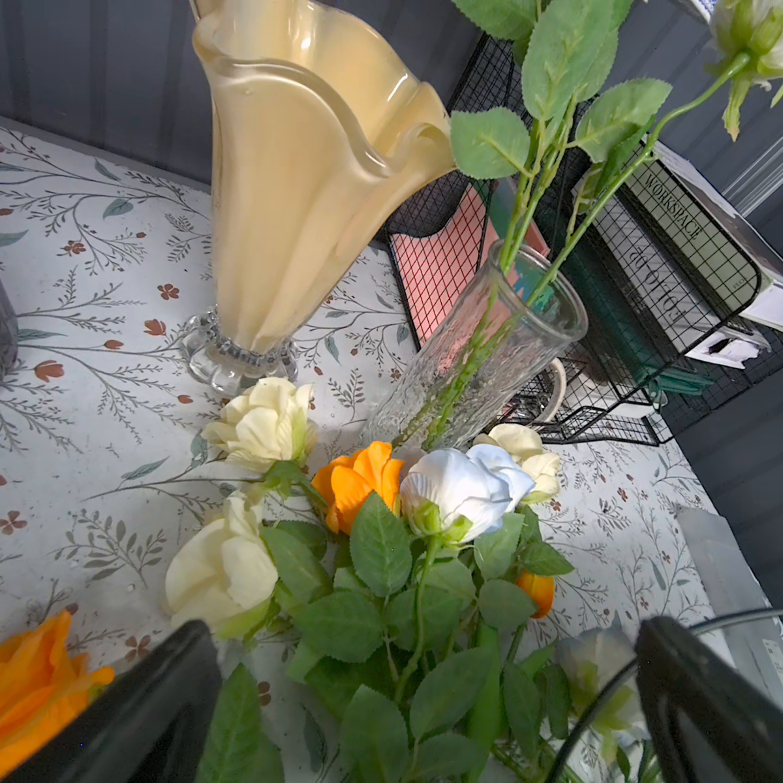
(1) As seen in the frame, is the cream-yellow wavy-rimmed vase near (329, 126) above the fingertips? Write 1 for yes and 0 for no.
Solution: 1
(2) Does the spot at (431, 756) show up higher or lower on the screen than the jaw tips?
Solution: Lower
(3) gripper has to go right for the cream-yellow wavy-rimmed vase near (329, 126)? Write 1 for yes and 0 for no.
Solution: 0
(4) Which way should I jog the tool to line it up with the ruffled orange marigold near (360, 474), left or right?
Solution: Left
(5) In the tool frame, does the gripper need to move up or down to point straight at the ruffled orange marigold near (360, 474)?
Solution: Down
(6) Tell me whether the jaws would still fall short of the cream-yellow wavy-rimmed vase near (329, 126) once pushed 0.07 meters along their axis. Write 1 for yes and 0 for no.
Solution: 1
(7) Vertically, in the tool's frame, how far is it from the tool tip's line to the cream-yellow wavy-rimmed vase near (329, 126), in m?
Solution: Up 0.098 meters
